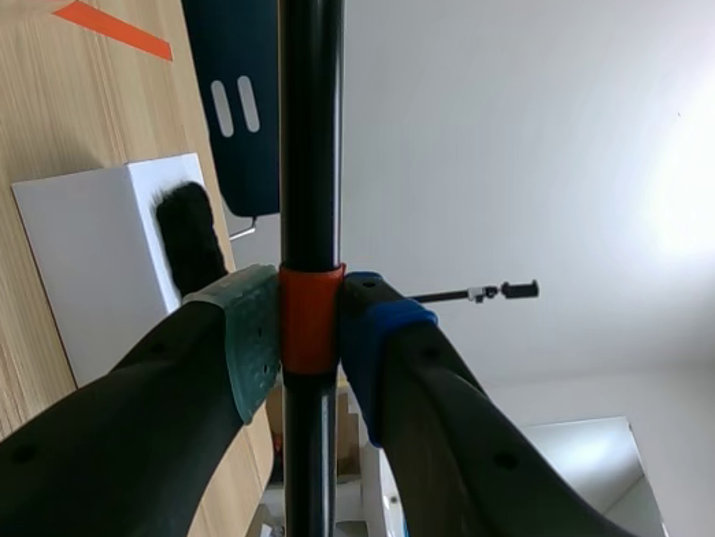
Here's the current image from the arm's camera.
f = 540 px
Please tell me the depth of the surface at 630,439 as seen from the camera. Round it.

260 centimetres

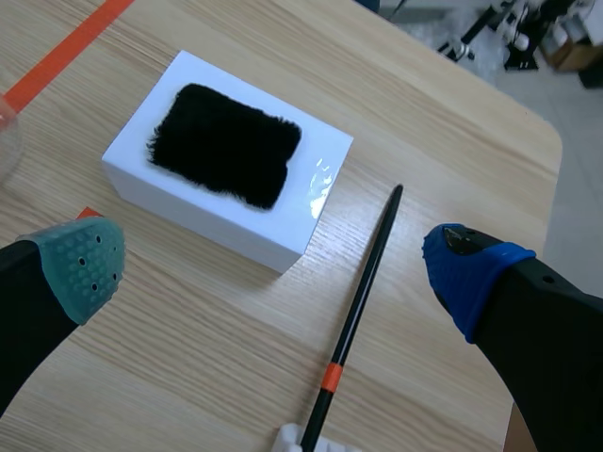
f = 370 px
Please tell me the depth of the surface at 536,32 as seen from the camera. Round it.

144 centimetres

